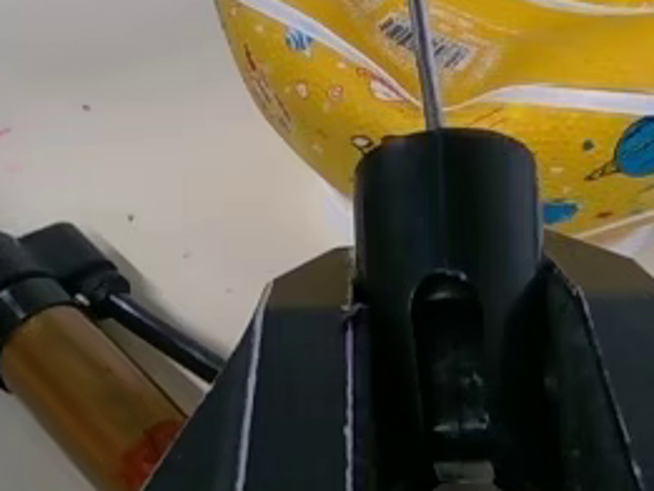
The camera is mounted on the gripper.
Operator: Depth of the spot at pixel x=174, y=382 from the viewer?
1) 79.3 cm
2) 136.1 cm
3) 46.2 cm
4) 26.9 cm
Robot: 4) 26.9 cm
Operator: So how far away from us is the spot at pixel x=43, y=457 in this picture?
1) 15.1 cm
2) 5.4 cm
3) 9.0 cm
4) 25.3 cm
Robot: 4) 25.3 cm
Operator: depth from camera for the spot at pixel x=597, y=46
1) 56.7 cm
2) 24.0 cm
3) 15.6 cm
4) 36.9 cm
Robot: 2) 24.0 cm
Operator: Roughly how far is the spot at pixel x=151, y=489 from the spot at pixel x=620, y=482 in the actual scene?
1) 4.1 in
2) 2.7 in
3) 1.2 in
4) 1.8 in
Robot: 3) 1.2 in
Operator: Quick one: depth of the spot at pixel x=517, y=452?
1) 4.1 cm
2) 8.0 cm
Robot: 2) 8.0 cm
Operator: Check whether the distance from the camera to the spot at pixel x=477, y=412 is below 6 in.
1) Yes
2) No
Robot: 1) Yes
